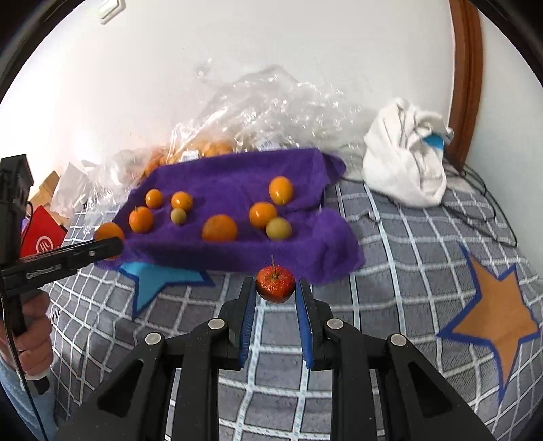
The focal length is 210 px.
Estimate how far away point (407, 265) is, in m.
0.185
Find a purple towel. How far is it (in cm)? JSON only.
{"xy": [321, 251], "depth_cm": 18.2}
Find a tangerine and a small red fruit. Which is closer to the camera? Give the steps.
Tangerine: pixel (219, 228), depth ≈ 22.3 cm
Small red fruit: pixel (276, 284), depth ≈ 11.7 cm
Comparison: 11.7 < 22.3
Closer: small red fruit
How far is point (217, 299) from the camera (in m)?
0.197
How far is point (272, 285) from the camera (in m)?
0.117
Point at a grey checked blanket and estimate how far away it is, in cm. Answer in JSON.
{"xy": [413, 282], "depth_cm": 16.9}
